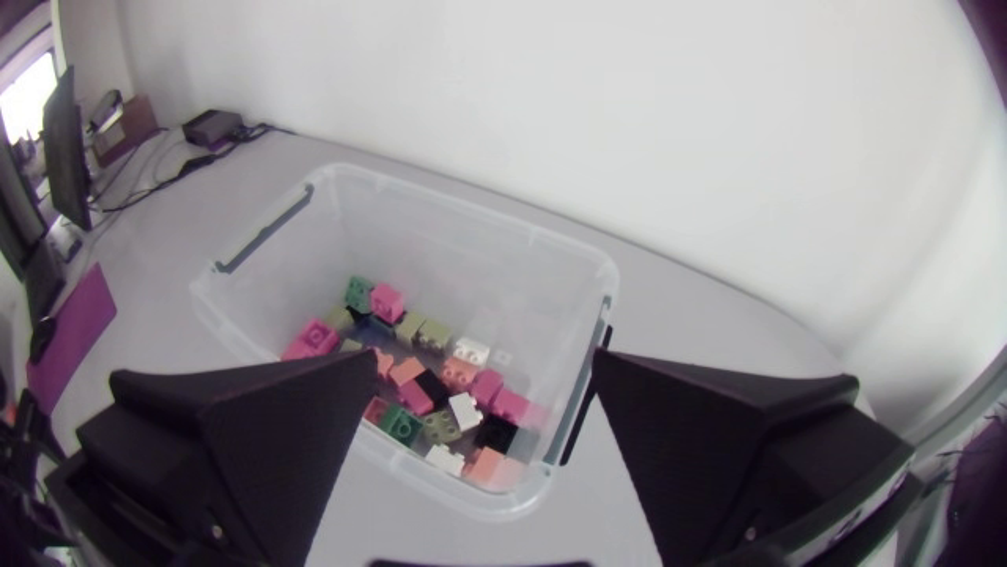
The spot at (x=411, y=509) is 0.000m above the table.
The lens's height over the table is 0.351m.
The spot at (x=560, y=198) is 0.023m above the table.
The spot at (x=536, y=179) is 0.044m above the table.
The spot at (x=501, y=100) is 0.161m above the table.
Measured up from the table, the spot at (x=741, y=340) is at 0.000m.
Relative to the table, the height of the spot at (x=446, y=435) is 0.025m.
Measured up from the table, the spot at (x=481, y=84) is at 0.179m.
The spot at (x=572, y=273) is 0.155m above the table.
